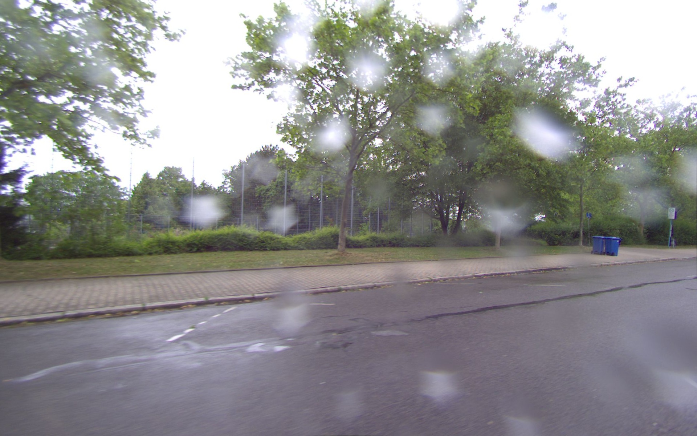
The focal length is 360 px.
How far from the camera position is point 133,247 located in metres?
12.3

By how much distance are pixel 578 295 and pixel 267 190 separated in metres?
40.8

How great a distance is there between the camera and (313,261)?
12390mm

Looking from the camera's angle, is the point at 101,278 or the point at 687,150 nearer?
the point at 101,278

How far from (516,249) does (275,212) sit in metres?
32.1

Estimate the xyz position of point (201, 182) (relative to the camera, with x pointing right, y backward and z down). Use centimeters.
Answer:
(-1838, -4392, -444)

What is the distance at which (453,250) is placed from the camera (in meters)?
17.7

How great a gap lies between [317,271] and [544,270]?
28.0ft

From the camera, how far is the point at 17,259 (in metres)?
9.32

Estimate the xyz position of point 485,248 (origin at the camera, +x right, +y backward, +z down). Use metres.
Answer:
(7.29, -19.39, 1.45)

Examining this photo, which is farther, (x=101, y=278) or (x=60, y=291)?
(x=101, y=278)

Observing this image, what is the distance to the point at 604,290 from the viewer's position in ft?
28.5

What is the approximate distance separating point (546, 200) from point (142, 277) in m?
25.0

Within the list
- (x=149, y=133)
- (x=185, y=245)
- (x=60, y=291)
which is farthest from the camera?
(x=185, y=245)

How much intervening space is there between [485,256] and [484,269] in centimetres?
453

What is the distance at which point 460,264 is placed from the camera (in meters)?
13.3

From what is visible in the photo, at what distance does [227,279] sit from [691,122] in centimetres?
3655

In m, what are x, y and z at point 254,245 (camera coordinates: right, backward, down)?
(-4.12, -15.23, 1.01)

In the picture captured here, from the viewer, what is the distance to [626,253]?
67.7 ft

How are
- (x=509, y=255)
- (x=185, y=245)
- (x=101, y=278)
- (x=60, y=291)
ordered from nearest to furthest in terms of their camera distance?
(x=60, y=291) < (x=101, y=278) < (x=185, y=245) < (x=509, y=255)

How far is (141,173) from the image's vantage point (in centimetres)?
4926

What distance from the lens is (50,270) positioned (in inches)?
338

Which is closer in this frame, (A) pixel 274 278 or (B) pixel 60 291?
(B) pixel 60 291
